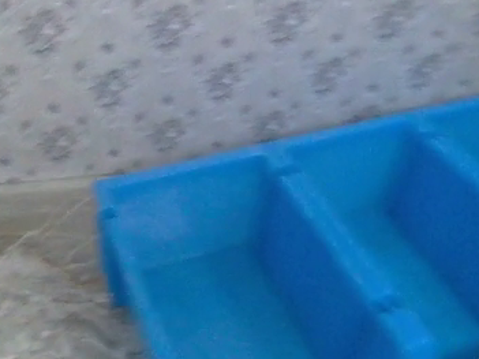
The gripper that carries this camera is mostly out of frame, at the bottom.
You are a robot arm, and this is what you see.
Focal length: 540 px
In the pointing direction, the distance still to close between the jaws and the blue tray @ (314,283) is 25.8 centimeters.
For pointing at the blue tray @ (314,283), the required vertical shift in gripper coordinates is down.
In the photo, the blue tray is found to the right of the gripper.
